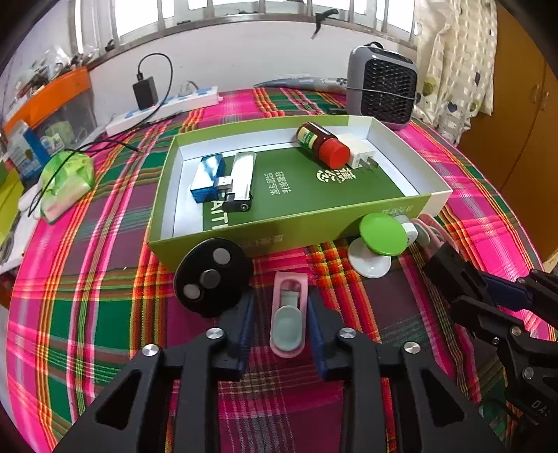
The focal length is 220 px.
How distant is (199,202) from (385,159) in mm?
210

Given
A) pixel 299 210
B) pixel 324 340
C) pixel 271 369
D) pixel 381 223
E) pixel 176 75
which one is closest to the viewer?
pixel 324 340

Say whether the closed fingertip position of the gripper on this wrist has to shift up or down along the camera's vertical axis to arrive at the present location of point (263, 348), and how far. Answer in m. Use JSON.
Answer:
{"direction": "down", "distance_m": 0.028}

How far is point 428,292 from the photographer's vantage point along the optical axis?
125mm

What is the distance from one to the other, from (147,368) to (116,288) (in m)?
0.105

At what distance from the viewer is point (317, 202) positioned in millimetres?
174

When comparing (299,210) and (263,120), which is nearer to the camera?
(299,210)

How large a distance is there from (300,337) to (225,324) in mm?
40

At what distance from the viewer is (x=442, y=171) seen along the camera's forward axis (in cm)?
22.2

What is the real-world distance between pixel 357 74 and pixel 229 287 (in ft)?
0.996

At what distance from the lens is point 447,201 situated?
0.182 m

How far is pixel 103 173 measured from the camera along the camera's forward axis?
223mm

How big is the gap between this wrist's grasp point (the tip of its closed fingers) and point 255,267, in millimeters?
22

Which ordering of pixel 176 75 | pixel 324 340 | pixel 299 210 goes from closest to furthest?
pixel 324 340 < pixel 299 210 < pixel 176 75

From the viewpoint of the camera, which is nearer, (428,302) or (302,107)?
(428,302)

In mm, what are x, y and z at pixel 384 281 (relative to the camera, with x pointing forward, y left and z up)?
(132, -72, -30)

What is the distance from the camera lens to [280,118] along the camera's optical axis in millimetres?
207

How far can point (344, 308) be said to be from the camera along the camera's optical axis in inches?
4.82

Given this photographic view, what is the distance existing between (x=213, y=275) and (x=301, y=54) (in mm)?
660

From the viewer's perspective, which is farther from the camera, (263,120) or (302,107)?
(302,107)

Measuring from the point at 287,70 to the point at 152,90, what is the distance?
387mm

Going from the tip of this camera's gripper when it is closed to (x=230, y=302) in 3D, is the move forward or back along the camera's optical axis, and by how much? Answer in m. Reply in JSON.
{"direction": "back", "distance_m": 0.019}

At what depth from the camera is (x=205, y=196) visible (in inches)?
6.63

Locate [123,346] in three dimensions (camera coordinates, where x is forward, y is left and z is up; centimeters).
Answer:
(10.1, 10.2, -7.2)

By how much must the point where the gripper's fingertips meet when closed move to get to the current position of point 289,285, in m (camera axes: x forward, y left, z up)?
(-0.007, -0.007, 0.006)

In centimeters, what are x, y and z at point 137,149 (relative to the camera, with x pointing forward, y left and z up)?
(23.8, 19.7, 12.3)

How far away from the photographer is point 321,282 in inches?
5.24
